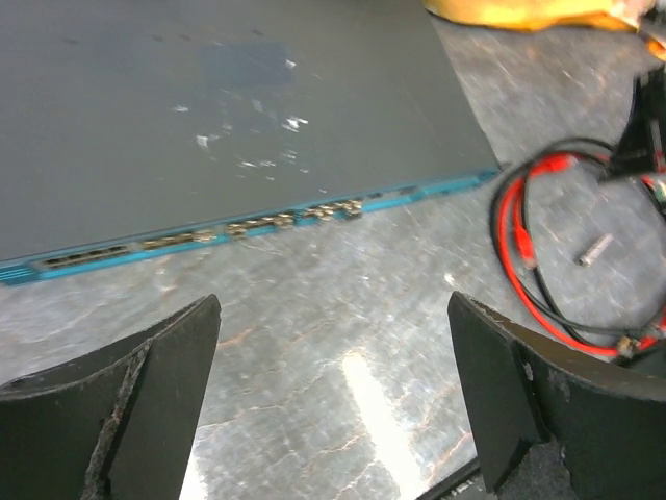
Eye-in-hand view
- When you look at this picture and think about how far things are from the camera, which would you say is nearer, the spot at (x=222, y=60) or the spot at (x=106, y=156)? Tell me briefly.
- The spot at (x=106, y=156), by the look of it.
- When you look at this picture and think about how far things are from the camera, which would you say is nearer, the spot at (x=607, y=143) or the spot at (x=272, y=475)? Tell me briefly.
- The spot at (x=272, y=475), by the look of it.
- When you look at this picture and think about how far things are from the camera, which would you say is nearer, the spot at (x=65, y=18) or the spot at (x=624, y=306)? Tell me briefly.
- The spot at (x=65, y=18), by the look of it.
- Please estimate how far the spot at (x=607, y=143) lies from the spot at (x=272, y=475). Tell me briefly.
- 53.8 cm or so.
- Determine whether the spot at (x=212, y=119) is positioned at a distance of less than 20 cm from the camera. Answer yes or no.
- no
